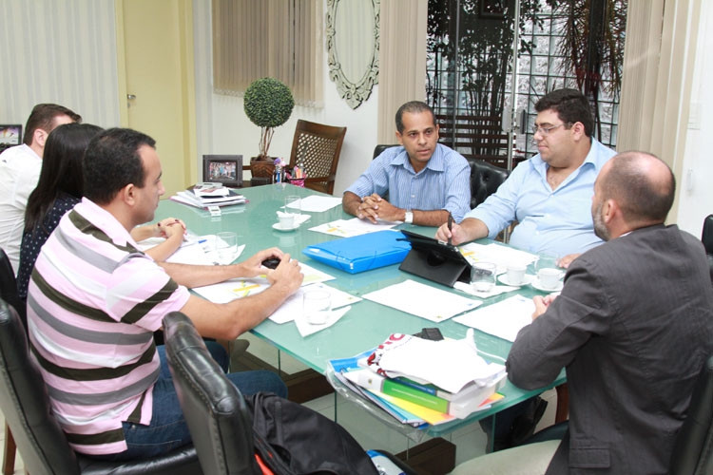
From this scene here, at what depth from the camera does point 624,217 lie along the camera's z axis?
1499mm

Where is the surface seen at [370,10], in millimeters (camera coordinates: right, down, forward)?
(101, -1655, 4691)

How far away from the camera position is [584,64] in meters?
3.96

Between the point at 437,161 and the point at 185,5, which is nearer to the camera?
the point at 437,161

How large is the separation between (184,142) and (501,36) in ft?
12.6

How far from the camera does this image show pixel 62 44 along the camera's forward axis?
5973 millimetres

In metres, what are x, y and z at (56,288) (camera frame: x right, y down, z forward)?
(-0.72, 0.12, 1.54)

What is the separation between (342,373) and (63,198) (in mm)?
1259

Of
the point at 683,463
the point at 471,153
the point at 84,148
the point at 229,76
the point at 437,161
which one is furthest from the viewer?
the point at 229,76

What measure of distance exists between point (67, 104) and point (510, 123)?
13.8ft

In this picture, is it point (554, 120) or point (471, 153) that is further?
point (471, 153)

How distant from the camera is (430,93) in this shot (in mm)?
4723

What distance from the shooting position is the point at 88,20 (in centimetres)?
607

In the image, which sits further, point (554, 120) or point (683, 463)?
point (554, 120)

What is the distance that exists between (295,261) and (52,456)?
0.87 metres

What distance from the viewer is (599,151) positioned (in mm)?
2785

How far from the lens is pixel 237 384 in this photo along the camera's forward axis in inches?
75.9

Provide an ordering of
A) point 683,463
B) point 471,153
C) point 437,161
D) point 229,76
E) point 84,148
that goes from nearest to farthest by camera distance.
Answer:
point 683,463 → point 84,148 → point 437,161 → point 471,153 → point 229,76

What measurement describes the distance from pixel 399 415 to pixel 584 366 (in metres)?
0.44

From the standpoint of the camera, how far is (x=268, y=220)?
9.78 ft

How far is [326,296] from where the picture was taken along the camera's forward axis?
1785 millimetres

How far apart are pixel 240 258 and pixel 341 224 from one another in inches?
24.8

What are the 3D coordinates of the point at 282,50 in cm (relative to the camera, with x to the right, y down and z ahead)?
(-64, -162, 558)
